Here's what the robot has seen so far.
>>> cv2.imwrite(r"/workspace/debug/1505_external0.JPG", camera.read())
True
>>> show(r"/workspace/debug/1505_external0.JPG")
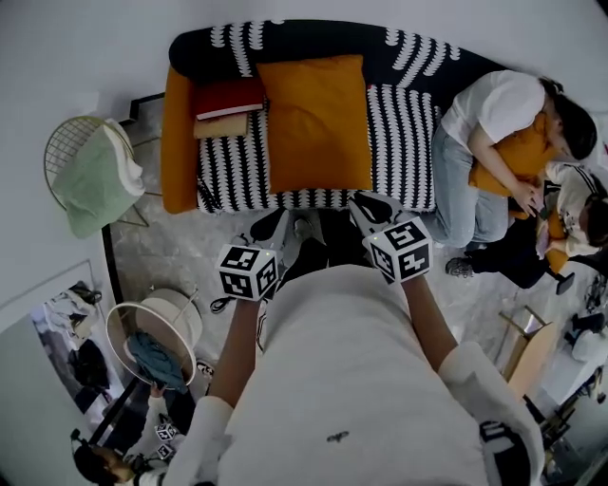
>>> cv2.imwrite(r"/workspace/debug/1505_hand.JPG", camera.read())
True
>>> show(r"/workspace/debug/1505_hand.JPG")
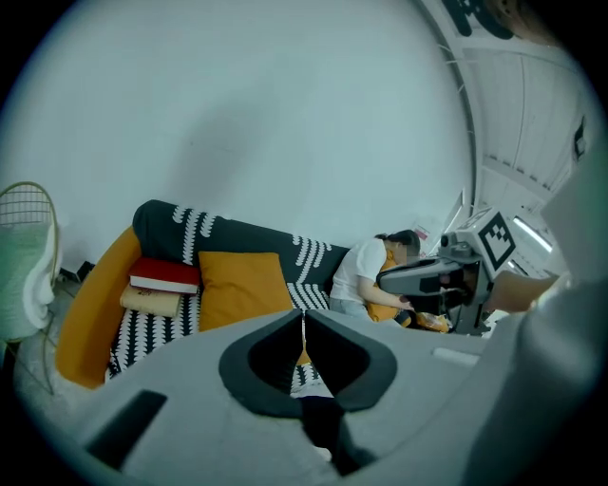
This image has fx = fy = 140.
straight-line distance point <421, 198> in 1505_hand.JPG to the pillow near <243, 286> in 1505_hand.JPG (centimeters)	165.6
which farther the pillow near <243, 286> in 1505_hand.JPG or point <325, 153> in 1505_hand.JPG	point <325, 153> in 1505_hand.JPG
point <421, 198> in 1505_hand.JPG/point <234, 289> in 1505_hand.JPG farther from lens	point <421, 198> in 1505_hand.JPG
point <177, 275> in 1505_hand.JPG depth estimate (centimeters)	45.5
